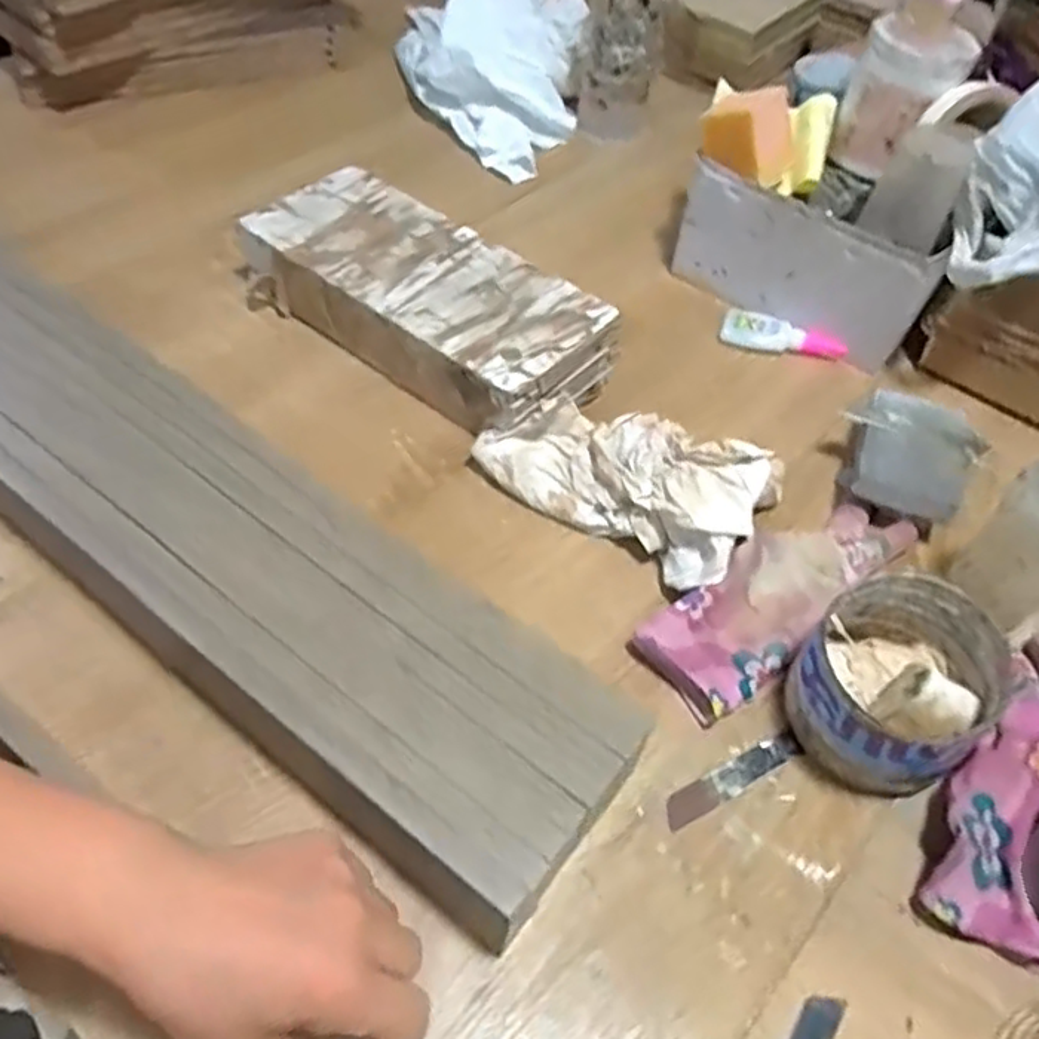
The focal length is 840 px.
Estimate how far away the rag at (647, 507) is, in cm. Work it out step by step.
Edge pixels: (481, 434), (724, 574)
True size ~ 19.6 cm
Size in pixels = sqrt((724 - 481)**2 + (574 - 434)**2) = 280 px
Depth = focal length * true size / size in pixels = 840 * 19.6 / 280 = 58.8 cm
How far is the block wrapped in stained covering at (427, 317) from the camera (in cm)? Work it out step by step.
Edge pixels: (249, 212), (590, 397)
True size ~ 31.6 cm
Size in pixels = sqrt((590 - 249)**2 + (397 - 212)**2) = 388 px
Depth = focal length * true size / size in pixels = 840 * 31.6 / 388 = 68.4 cm
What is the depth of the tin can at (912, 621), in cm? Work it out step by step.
Edge pixels: (969, 599), (819, 769)
True size ~ 12.9 cm
Size in pixels = sqrt((969 - 819)**2 + (769 - 599)**2) = 227 px
Depth = focal length * true size / size in pixels = 840 * 12.9 / 227 = 47.7 cm
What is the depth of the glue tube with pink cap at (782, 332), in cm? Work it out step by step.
Edge pixels: (720, 325), (847, 350)
True size ~ 11.0 cm
Size in pixels = sqrt((847 - 720)**2 + (350 - 325)**2) = 129 px
Depth = focal length * true size / size in pixels = 840 * 11.0 / 129 = 71.6 cm
